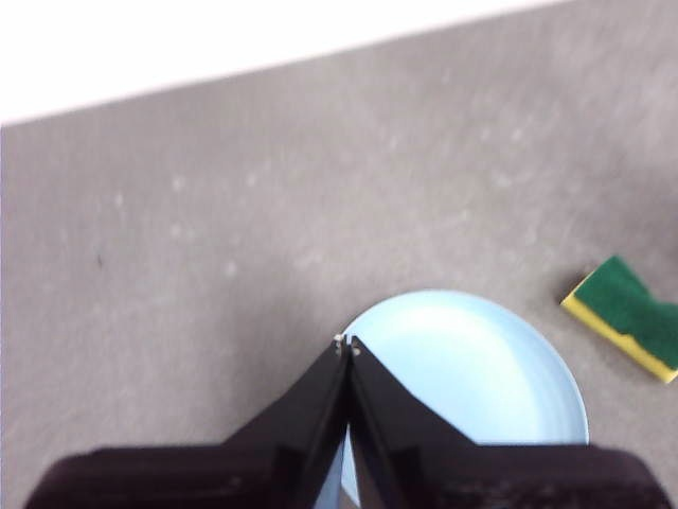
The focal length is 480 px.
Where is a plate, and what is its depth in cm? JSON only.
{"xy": [477, 371], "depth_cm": 40.6}
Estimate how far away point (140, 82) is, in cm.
64.8
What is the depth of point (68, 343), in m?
0.425
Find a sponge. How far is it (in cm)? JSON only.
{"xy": [625, 316], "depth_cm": 42.1}
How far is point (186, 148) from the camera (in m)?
0.594
